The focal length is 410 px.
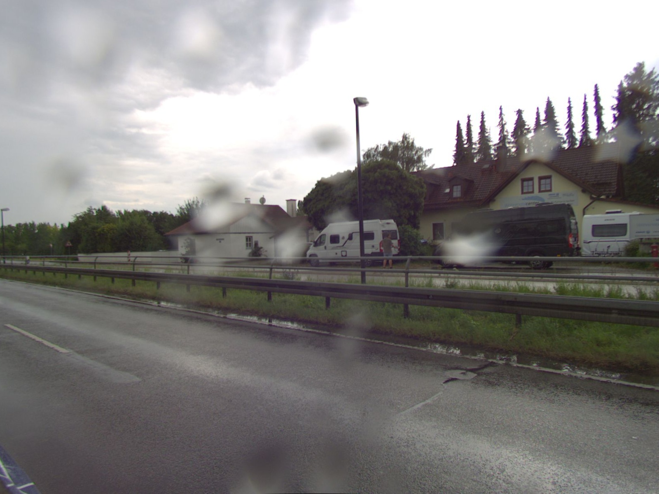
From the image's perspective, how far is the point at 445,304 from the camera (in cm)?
703

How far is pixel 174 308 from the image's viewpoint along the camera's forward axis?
10.9 metres

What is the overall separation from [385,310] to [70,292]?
13.7 metres

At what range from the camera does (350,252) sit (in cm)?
2381

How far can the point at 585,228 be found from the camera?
22.4m

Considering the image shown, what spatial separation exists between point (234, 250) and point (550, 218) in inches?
1064

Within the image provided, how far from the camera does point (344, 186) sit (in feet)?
92.7

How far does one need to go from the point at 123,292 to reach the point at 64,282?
6.77m

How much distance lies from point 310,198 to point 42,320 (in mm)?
22038

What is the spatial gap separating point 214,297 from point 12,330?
4.96 metres

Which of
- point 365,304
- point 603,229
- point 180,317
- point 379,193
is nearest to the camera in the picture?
point 365,304

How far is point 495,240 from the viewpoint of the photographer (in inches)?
750

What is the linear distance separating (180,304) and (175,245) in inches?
1403

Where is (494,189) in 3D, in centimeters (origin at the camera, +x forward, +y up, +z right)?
(3064, 415, 1211)

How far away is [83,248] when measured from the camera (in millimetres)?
46730

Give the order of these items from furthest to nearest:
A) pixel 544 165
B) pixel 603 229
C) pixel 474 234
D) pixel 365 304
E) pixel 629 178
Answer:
pixel 629 178 > pixel 544 165 > pixel 603 229 > pixel 474 234 > pixel 365 304

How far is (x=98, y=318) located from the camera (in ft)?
30.3

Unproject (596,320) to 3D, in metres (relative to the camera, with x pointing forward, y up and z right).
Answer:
(5.61, -0.95, 3.57)

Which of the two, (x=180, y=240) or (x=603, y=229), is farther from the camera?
(x=180, y=240)

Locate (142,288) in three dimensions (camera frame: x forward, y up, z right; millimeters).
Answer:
(15825, -1561, -7307)

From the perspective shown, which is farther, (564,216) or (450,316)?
(564,216)

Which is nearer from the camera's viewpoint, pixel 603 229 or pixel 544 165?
pixel 603 229

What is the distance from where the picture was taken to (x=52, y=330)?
7824 millimetres
